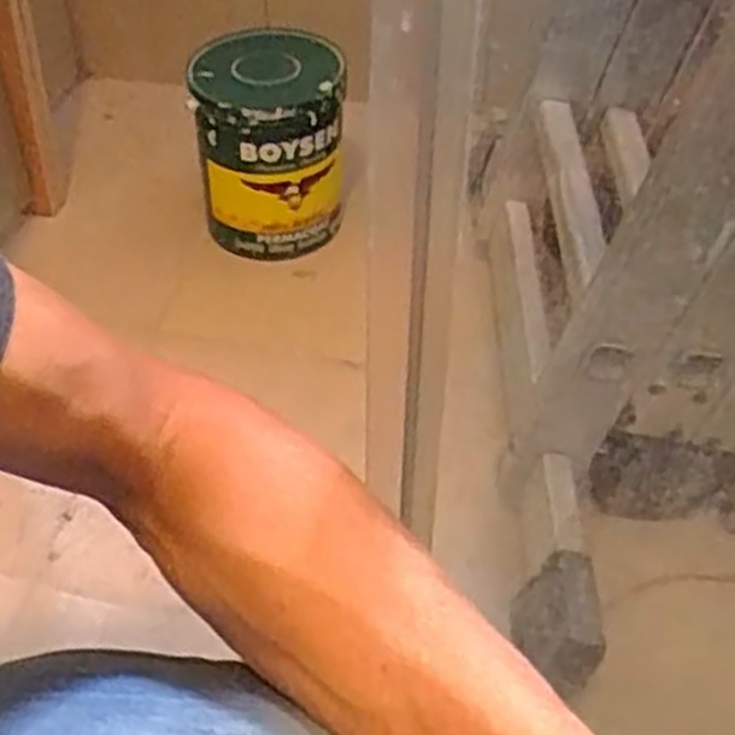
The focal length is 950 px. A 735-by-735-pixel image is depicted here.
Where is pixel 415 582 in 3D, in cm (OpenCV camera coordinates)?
(1.3, 6.1, 28.5)

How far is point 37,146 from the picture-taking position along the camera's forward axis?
3.533 feet

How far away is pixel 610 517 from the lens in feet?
2.76

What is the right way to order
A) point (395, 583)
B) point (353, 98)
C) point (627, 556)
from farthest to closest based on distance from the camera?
point (353, 98) → point (627, 556) → point (395, 583)

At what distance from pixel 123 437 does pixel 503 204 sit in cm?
70.9

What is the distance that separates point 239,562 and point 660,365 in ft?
1.57

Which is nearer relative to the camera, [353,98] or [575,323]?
[575,323]

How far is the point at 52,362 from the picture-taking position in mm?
291

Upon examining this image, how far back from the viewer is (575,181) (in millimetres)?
875

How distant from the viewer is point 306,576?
0.29 metres

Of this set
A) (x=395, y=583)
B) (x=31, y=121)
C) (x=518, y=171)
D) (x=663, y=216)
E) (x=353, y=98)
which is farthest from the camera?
(x=353, y=98)

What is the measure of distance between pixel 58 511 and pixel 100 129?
650 millimetres

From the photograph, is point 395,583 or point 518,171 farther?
point 518,171

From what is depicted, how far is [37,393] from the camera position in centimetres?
28.6

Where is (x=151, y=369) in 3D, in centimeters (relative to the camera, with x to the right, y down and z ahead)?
(-7.9, 0.1, 34.2)

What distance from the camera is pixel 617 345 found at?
700 millimetres

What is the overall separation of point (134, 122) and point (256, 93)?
1.302 ft

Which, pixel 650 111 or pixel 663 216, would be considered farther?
pixel 650 111

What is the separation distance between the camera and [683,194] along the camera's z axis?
25.18 inches

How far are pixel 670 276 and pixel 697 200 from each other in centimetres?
5.3

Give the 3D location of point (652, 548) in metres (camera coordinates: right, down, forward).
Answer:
(0.230, 0.145, 0.827)

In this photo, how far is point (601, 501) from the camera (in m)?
0.83
